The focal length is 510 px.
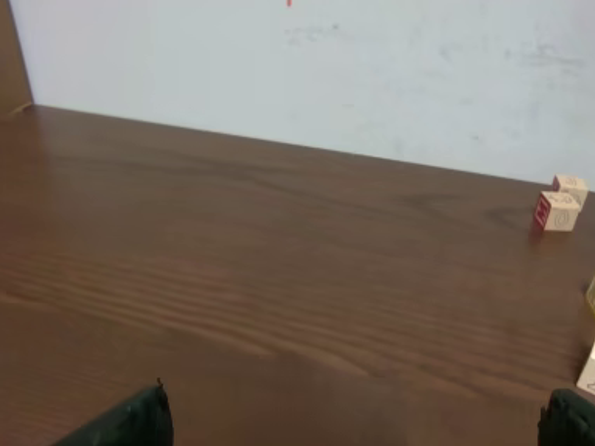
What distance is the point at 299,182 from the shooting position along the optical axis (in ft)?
1.809

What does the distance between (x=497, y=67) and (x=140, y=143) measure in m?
0.419

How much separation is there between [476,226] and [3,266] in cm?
40.7

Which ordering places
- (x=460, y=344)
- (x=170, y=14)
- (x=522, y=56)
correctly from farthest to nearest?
(x=170, y=14)
(x=522, y=56)
(x=460, y=344)

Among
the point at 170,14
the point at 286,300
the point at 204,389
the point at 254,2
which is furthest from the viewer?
the point at 170,14

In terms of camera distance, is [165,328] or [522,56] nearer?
[165,328]

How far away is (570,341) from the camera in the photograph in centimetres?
34.3

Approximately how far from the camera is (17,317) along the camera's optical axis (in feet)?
1.195

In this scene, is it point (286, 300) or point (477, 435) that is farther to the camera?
point (286, 300)

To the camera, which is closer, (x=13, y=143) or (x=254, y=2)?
(x=254, y=2)

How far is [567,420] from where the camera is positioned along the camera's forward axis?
79mm

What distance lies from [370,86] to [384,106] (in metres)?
0.028

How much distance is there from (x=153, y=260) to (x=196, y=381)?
139 millimetres

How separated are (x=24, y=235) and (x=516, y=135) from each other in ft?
1.634

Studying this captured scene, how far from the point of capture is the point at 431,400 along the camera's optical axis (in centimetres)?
30.0

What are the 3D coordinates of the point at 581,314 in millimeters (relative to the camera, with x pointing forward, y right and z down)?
(369, 222, 72)

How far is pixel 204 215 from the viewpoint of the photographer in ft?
1.600

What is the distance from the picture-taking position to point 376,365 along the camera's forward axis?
324 mm

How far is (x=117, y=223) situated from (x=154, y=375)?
0.194 metres

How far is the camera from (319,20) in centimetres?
55.6

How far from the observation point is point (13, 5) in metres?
0.660

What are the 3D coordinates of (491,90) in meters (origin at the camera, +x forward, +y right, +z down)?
(0.534, 0.213, -0.145)

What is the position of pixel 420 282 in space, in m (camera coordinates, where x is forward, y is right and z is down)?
(0.403, 0.101, 0.048)
